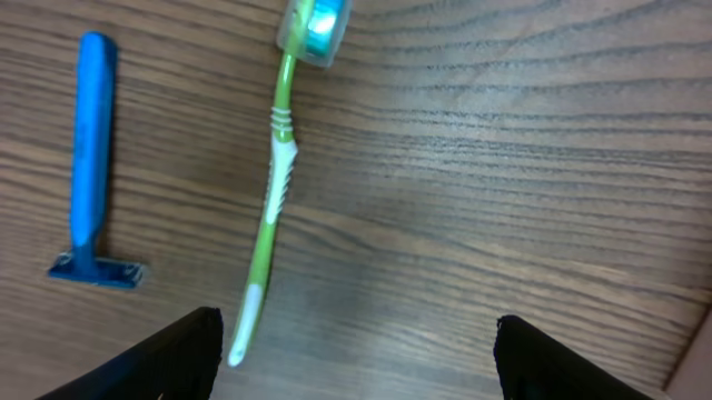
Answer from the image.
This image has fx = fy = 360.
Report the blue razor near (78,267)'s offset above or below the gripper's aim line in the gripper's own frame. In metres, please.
You'd move 0.028 m down.
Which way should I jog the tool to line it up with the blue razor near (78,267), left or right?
Pretty sure it's left.
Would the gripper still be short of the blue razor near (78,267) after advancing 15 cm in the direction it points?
no
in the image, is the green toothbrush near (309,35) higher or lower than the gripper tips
In the image, the green toothbrush near (309,35) appears higher than the gripper tips.
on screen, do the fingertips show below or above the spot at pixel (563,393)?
In the picture, the fingertips are above the spot at pixel (563,393).
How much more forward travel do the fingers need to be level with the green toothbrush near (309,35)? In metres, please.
Close to 0.087 m.
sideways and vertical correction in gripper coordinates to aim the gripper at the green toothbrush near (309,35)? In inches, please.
It's 0.7 in left and 2.7 in up.
